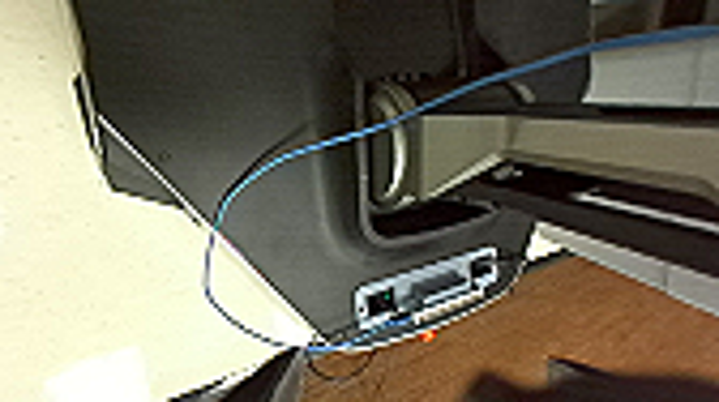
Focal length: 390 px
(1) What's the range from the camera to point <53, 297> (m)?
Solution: 0.604 metres
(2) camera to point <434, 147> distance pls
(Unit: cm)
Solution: 31.9 centimetres
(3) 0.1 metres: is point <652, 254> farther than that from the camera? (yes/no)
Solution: Yes
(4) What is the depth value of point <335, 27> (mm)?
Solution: 422 millimetres
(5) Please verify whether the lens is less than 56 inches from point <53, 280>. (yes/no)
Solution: Yes
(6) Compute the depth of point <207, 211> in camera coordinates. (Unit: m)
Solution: 0.361 metres
